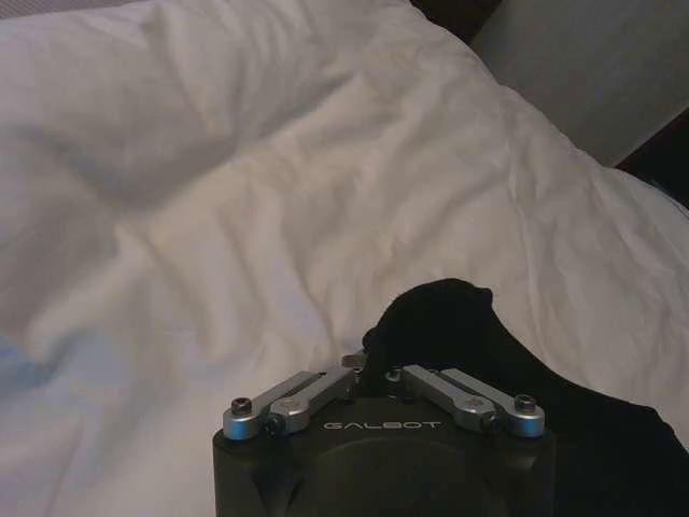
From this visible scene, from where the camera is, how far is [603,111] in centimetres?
298.1

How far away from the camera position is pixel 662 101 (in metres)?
2.875

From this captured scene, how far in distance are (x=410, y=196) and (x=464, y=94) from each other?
0.482 m

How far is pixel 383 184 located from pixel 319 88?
0.131 m

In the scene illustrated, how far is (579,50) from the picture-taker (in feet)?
9.162

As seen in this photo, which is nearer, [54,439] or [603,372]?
[54,439]

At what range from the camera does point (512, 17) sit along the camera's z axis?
2759 mm

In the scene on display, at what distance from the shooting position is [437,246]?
0.410 m

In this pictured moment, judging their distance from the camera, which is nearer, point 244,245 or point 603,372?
point 244,245

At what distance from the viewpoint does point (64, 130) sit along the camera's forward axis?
201 millimetres

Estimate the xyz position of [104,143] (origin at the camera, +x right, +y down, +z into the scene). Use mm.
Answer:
(-127, -63, 222)

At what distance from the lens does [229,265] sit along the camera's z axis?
25.4 cm

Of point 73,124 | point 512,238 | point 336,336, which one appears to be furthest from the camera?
point 512,238

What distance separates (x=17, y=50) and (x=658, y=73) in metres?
3.590

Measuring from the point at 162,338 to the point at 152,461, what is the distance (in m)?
0.055

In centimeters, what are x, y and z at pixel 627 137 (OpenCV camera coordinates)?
(202.9, -91.2, 305.0)

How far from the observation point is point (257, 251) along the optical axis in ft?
0.897

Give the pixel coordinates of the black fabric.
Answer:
(436, 324)
